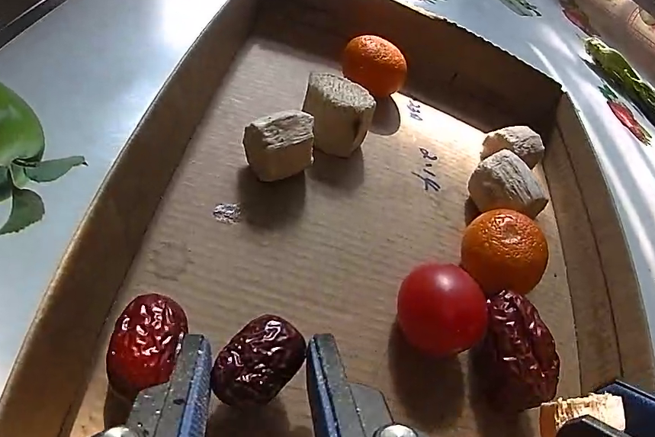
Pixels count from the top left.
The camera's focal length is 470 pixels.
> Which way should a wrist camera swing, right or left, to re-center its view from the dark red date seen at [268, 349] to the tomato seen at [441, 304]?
right
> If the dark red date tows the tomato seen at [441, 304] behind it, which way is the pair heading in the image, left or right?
left
